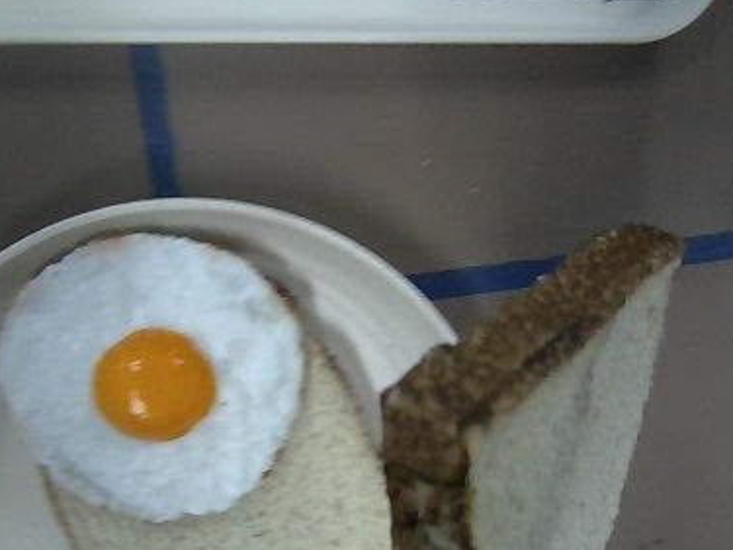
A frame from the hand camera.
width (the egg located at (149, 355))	0.092 m.
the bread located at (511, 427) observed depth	0.156 m.
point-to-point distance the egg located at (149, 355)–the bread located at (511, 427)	0.150 m.
